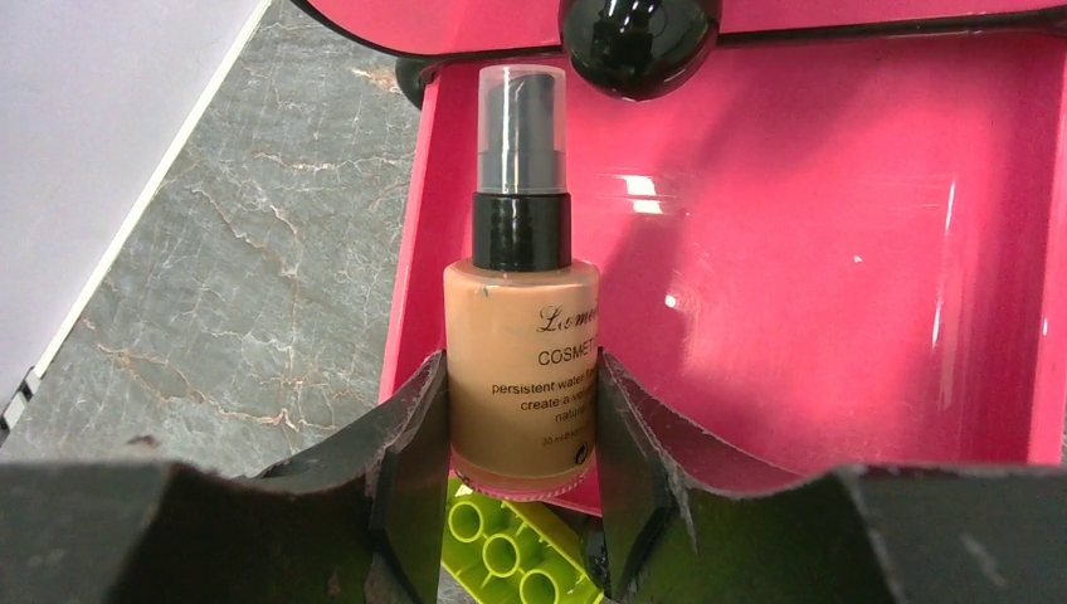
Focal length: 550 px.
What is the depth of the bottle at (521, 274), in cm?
11.9
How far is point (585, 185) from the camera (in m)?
0.192
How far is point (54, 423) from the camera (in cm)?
31.1
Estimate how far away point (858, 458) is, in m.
0.148
